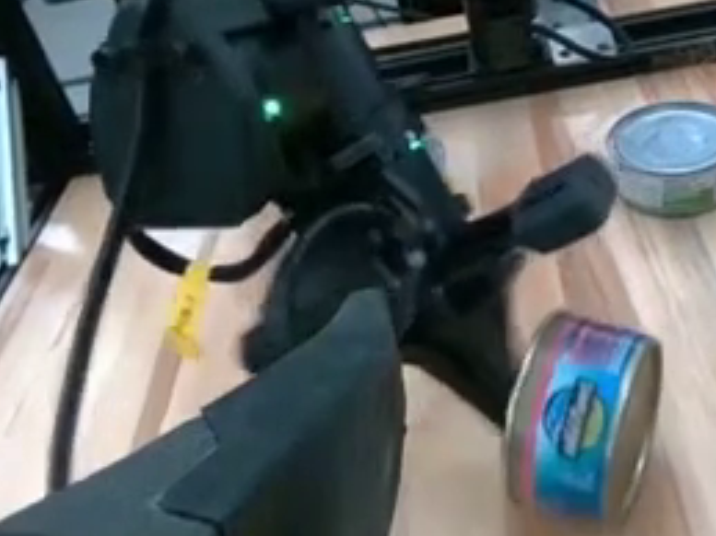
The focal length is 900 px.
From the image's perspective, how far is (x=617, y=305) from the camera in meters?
0.485

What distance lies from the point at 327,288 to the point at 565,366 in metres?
0.098

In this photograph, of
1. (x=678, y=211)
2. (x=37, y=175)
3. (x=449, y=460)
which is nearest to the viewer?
(x=449, y=460)

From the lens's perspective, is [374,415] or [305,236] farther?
[305,236]

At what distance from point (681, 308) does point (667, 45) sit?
0.290m

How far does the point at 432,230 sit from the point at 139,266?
0.338 metres

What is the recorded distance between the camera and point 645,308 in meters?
0.477

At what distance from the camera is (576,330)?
0.359 metres

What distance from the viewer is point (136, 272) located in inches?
25.16

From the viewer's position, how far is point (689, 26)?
0.689 metres

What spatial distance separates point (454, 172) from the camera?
63.3 cm

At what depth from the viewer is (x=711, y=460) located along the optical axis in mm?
390

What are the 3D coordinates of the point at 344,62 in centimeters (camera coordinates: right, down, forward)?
(-0.4, -7.9, 34.5)

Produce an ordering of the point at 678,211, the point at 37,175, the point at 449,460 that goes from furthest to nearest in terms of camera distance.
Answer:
the point at 37,175, the point at 678,211, the point at 449,460

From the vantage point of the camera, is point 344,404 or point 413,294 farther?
point 413,294

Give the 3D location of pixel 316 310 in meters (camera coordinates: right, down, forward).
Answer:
(-0.013, 0.015, 0.327)

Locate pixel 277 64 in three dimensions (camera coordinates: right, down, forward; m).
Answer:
(-0.026, -0.069, 0.310)

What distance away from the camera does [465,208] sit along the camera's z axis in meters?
0.387

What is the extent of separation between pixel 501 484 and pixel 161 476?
36.6 centimetres

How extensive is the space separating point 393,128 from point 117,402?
264 mm

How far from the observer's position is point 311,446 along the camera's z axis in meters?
0.077

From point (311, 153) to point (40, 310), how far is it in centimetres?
36.1

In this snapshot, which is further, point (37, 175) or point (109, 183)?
point (37, 175)
